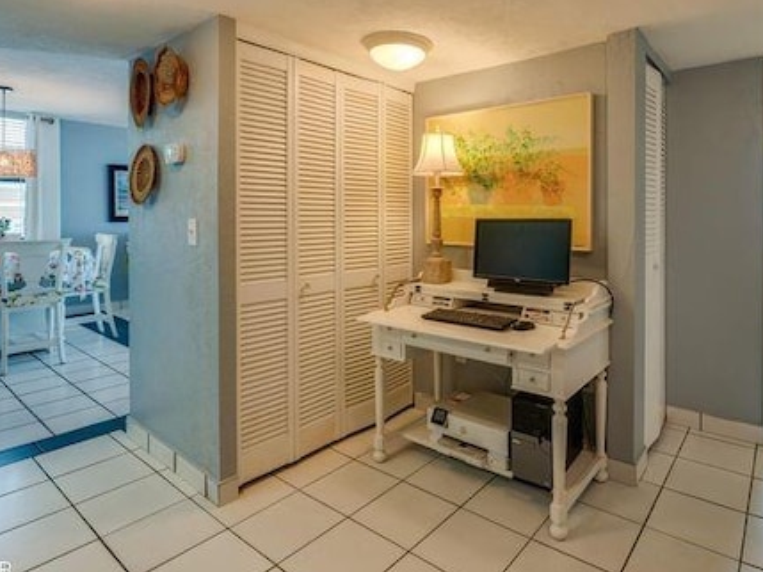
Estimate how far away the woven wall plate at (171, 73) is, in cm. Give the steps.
Edges: (168, 47), (168, 105)
True size ≈ 29.2 cm
Size in the image = 105 - 47 = 58 px
Focal length ≈ 480 px
Depth = focal length · true size / size in the image = 480 · 29.2 / 58 = 241.7 cm
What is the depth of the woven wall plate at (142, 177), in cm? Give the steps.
Edges: (143, 143), (143, 204)
True size ≈ 32.8 cm
Size in the image = 204 - 143 = 61 px
Depth = focal length · true size / size in the image = 480 · 32.8 / 61 = 258.1 cm
